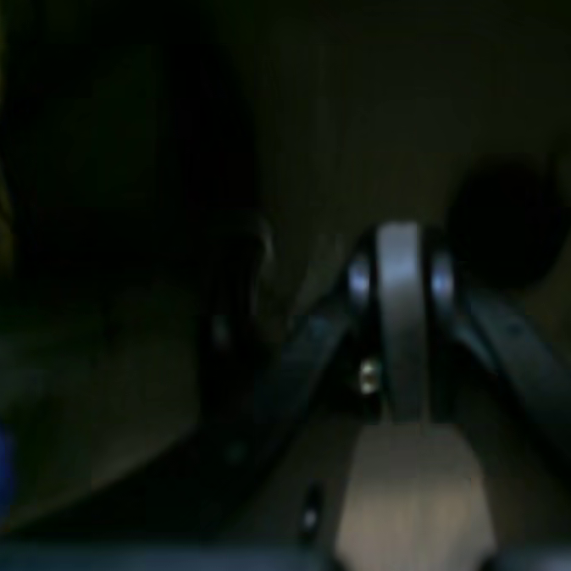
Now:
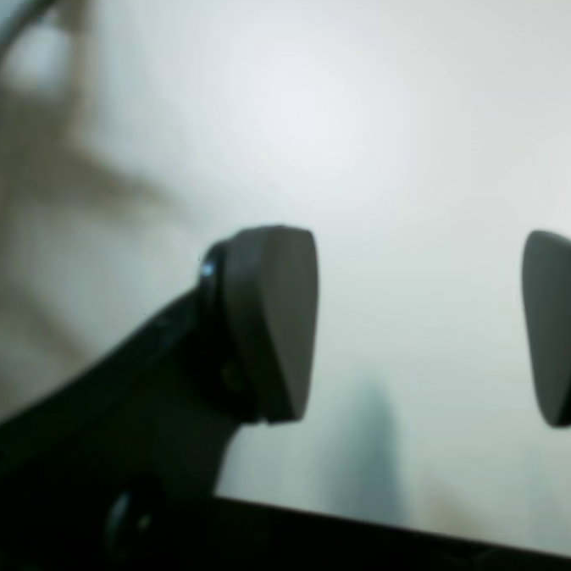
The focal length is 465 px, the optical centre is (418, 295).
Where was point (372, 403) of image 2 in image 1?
out of view
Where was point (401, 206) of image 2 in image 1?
out of view
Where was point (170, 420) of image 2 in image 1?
on the gripper
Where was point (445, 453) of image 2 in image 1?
out of view
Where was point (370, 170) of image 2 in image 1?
out of view
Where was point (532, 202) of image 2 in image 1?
out of view
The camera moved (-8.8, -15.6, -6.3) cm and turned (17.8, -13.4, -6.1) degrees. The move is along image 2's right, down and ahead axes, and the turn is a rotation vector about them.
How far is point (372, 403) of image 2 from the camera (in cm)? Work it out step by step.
Same point in image 1: out of view, so can't triangulate
Estimated depth: about 18.2 cm
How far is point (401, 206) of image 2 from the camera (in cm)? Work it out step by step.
Same point in image 1: out of view, so can't triangulate
Estimated depth: about 19.9 cm
